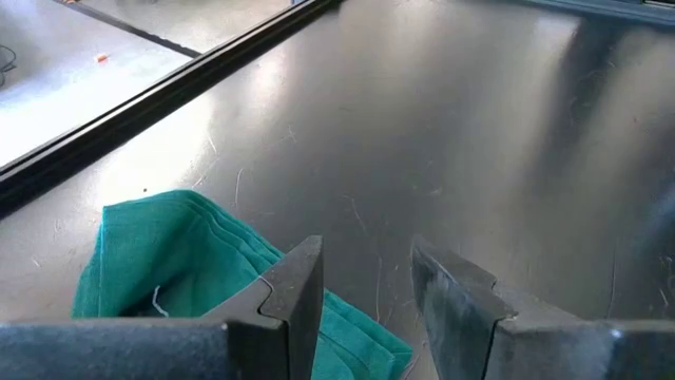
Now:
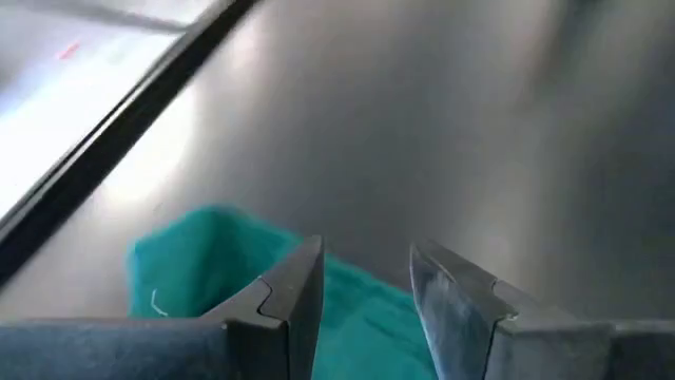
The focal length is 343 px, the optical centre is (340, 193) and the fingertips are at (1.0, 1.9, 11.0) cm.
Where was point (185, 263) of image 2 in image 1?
[148, 237]
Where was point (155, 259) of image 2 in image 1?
[121, 228]
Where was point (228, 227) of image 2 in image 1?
[198, 212]
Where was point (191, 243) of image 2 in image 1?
[158, 222]
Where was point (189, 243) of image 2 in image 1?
[156, 221]
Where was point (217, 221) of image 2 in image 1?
[189, 205]
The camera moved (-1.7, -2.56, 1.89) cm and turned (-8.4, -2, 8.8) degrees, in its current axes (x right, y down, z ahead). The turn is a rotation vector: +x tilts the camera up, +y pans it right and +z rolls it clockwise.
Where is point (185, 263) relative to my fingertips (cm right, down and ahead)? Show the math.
Same point in image 1: (148, 237)
Lens distortion: small
Corrected for the turn = (148, 237) rotated by (8.4, 2, -8.8) degrees = (171, 213)
Shift in y = 213 - 263 = -50 px
Pixels from centre = 213 - 193 = 20 px
Depth = (focal length * move down - pixels from centre * move ahead) / shift = (343 * (-2.56) - 20 * 1.89) / (-50) = (-878.08 - 37.8) / (-50) = -915.88 / (-50) = 18.3 cm
Right of the camera = (x - centre x) * depth / focal length = (185 - 340) * 18.3 / 343 = -8.3 cm
Down from the camera = (y - centre y) * depth / focal length = (263 - 193) * 18.3 / 343 = 3.7 cm
From the fingertips = (right, down, depth) - fingertips = (-8.3, 3.7, 18.3) - (1.0, 1.9, 11.0) = (-9.3, 1.8, 7.3) cm
Between the fingers? no
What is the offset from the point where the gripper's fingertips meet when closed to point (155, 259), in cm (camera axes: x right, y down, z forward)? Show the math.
Same point in image 1: (121, 228)
Lens distortion: small
Corrected for the turn = (121, 228) rotated by (8.4, 2, -8.8) degrees = (144, 209)
Shift in y = 209 - 259 = -50 px
Pixels from centre = 209 - 193 = 16 px
Depth = (focal length * move down - pixels from centre * move ahead) / shift = (343 * (-2.56) - 16 * 1.89) / (-50) = (-878.08 - 30.24) / (-50) = -908.32 / (-50) = 18.2 cm
Right of the camera = (x - centre x) * depth / focal length = (155 - 340) * 18.2 / 343 = -9.8 cm
Down from the camera = (y - centre y) * depth / focal length = (259 - 193) * 18.2 / 343 = 3.5 cm
From the fingertips = (right, down, depth) - fingertips = (-9.8, 3.5, 18.2) - (1.0, 1.9, 11.0) = (-10.8, 1.6, 7.2) cm
Between the fingers? no
